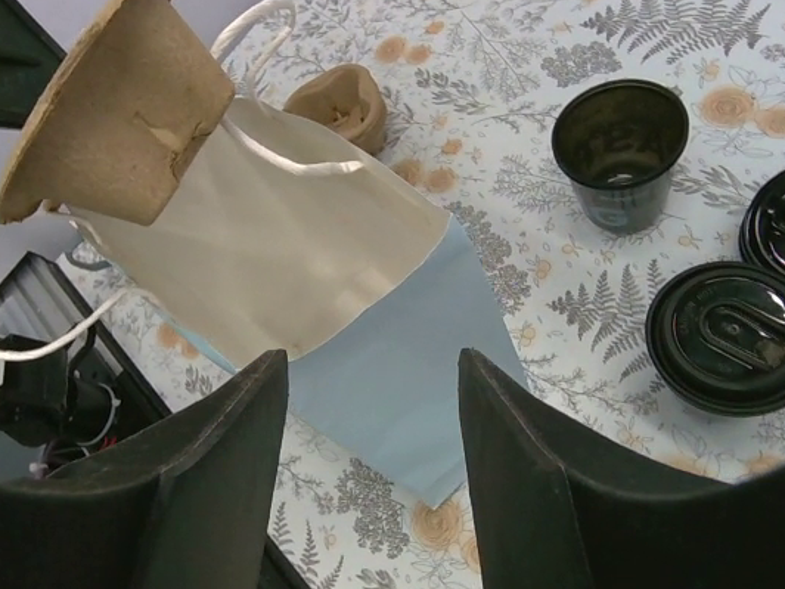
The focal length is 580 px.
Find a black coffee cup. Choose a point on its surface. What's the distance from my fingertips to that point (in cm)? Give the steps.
Where the fingertips would meet: pixel (371, 363), depth ≈ 14.9 cm
Black coffee cup: pixel (620, 135), depth ≈ 45.7 cm
Ahead = object depth - fingertip depth = 45.7 - 14.9 = 30.8 cm
Right of the fingertips ≈ 19.5 cm
Down from the fingertips ≈ -14.1 cm
Total distance = √(ahead² + right² + down²) = √(30.8² + 19.5² + (-14.1)²) = 39.1 cm
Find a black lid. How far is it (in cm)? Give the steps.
Location: (738, 344)
Edges: (737, 263), (737, 415)
Apparent span = 415 - 263 = 152 px
Real span ≈ 8.5 cm
Depth = focal length × real span / apparent span = 580 × 8.5 / 152 = 32.4 cm
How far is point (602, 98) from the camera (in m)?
0.427
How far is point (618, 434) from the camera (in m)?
0.415
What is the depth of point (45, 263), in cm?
79.0
